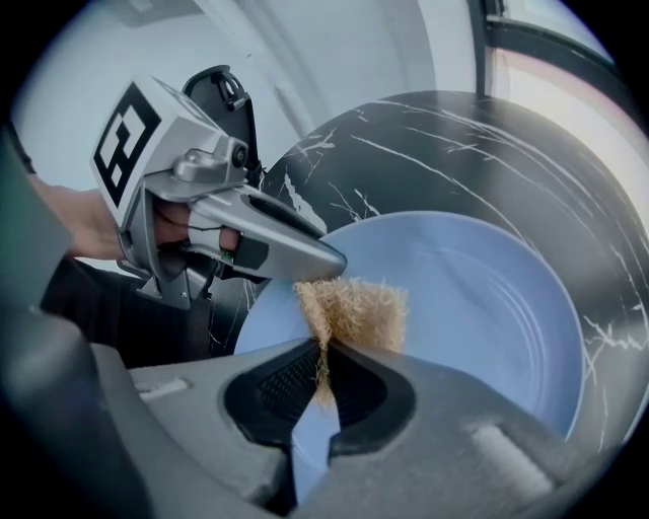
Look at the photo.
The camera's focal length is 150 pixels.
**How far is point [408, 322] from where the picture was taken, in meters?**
0.093 m

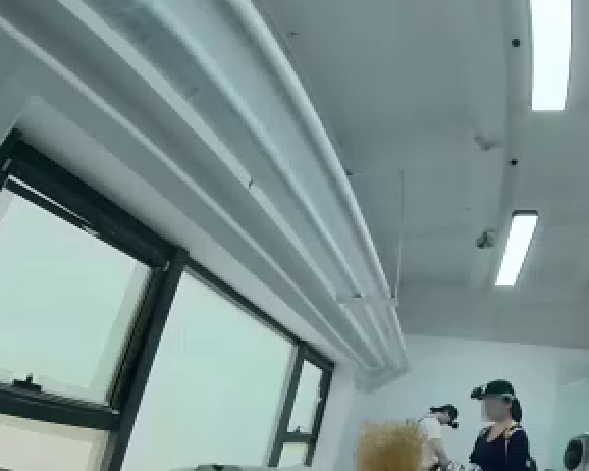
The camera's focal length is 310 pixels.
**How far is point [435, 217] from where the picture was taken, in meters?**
3.404 m

